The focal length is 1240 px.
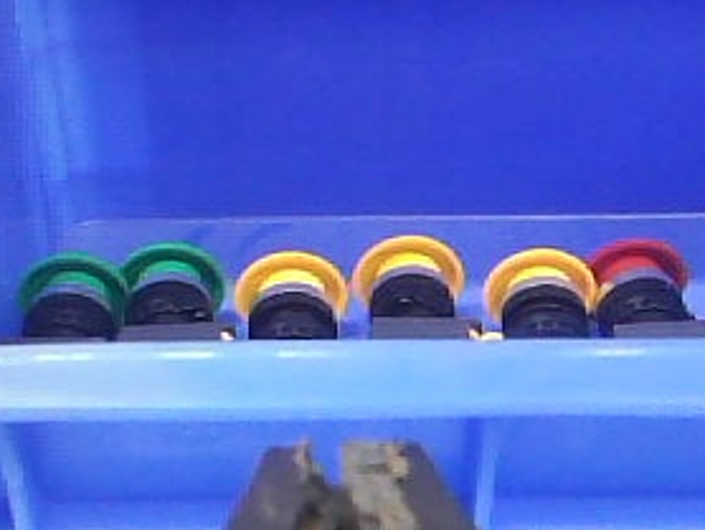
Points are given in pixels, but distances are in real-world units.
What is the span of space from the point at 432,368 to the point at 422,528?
2.68 inches

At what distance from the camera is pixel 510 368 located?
0.17 m

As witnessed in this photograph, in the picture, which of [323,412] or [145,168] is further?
[145,168]

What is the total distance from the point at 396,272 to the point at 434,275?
0.01m

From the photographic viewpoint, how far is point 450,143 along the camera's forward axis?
489 mm

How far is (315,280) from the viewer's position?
41.9 cm

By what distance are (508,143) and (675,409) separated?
330 millimetres

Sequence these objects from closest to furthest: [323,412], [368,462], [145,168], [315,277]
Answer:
1. [368,462]
2. [323,412]
3. [315,277]
4. [145,168]

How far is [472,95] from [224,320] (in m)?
0.13

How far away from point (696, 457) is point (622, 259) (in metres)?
0.26

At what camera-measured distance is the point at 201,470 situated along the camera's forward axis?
17.8 cm

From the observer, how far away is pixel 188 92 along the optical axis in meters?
0.48

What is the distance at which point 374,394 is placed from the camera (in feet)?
0.54

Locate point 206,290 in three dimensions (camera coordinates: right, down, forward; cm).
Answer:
(-4.9, 0.8, 41.5)

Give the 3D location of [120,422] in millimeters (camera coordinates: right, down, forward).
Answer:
(-32, 22, 171)

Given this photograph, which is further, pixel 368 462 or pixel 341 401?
pixel 341 401

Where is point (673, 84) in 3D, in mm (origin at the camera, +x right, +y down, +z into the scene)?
(122, -69, 476)

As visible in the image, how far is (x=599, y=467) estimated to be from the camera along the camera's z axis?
0.18 m

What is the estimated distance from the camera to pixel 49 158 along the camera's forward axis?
471mm

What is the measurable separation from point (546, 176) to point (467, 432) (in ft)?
1.10

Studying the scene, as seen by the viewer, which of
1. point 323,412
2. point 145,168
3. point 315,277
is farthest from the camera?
point 145,168

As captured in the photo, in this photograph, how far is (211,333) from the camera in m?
0.40
